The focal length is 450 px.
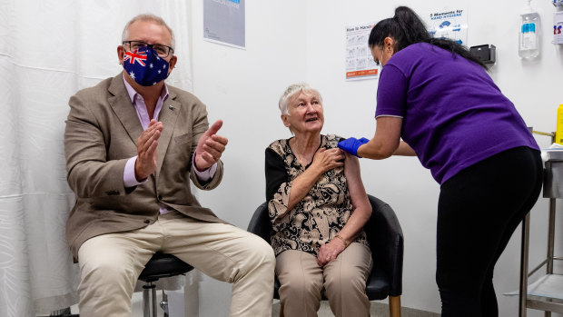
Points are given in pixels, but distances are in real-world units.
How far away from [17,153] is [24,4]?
518 mm

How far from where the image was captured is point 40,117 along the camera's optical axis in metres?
1.58

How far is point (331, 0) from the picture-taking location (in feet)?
9.30

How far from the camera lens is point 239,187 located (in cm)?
241

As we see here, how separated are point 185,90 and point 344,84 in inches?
44.6

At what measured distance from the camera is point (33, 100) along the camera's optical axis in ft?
5.14

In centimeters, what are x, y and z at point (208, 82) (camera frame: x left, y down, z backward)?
(37, -38, -223)

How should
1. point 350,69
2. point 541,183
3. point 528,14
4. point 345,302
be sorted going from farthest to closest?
point 350,69 > point 528,14 > point 345,302 > point 541,183

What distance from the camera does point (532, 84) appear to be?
221cm

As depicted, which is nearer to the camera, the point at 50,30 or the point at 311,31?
the point at 50,30

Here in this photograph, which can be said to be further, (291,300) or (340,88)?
(340,88)

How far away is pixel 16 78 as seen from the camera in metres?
1.50

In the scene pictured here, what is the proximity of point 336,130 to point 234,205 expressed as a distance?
85 cm

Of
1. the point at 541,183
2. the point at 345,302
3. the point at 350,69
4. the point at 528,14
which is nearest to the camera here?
the point at 541,183

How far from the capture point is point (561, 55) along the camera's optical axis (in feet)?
7.02

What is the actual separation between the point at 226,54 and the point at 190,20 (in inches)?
10.9

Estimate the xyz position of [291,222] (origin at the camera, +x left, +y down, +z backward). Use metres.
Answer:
(-0.04, 0.27, -1.87)

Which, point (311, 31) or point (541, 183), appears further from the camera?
point (311, 31)

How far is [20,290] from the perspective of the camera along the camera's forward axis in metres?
1.44

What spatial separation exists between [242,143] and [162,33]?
929mm

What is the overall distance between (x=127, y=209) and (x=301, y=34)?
1.81m

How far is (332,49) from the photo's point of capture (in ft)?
9.30

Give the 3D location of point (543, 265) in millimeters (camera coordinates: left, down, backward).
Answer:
(-1275, 522, -2170)
